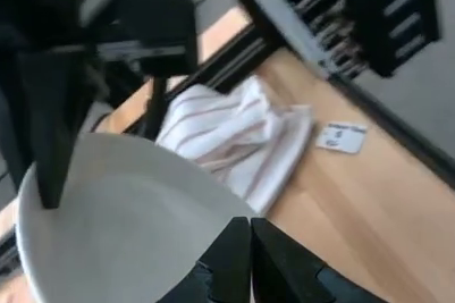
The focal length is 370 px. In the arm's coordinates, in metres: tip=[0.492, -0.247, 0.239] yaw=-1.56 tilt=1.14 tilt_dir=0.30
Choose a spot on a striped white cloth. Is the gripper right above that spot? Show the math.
Striped white cloth: pixel (241, 136)
Where the gripper would land: below the picture
Error right in the picture ≈ -0.090 m
Error up in the picture ≈ 0.242 m
Picture right, in the arm's axes = (cos(yaw), sin(yaw)) = (cos(-1.56), sin(-1.56)) = (0.011, -1.000)
Picture up, in the arm's axes = (-sin(yaw), cos(yaw)) = (1.000, 0.011)
Move = error right × picture right + error up × picture up = -0.090 × (0.011, -1.000) + 0.242 × (1.000, 0.011) = (0.241, 0.093) m
Target = tip + move = (0.492, -0.247) + (0.241, 0.093) = (0.733, -0.154) m
Length of the move = √(0.241² + 0.093²) = 0.258 m
Lined up (within 0.02 m)? 0.258 ≥ 0.02, so no
